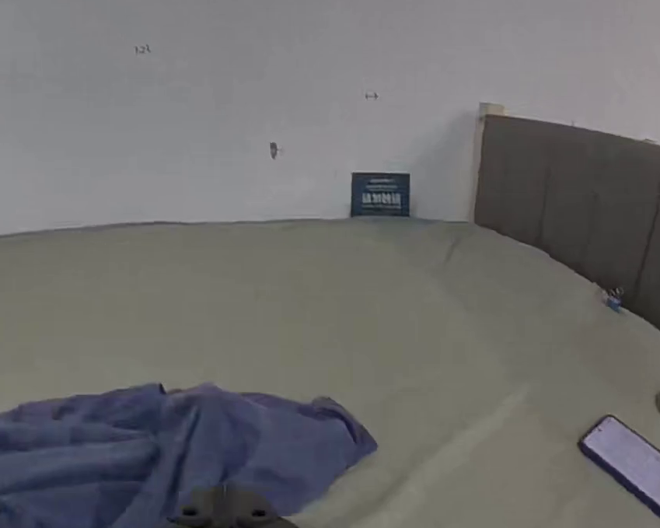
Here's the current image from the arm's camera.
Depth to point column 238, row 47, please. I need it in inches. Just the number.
41.4

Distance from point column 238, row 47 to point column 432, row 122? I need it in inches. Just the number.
22.7

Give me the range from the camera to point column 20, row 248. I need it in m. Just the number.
0.867

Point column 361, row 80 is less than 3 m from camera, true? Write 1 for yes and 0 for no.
1

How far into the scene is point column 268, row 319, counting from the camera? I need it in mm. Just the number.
631

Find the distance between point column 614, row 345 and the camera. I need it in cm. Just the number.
58.5

